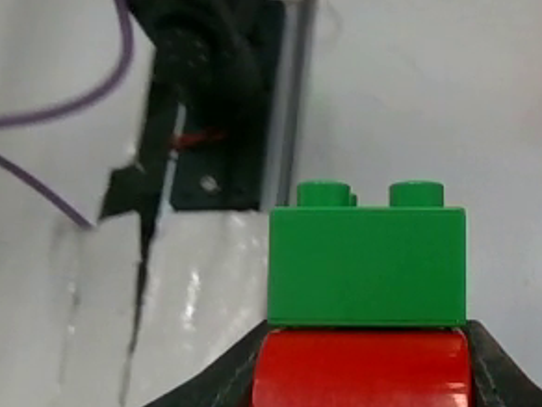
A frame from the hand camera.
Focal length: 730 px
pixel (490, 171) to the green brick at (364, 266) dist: 41.2cm.
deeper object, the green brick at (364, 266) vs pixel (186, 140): Pixel (186, 140).
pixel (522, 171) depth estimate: 49.3cm.
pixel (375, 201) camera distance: 51.7cm.
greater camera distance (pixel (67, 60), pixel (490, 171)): Pixel (67, 60).
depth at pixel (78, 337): 53.9cm.
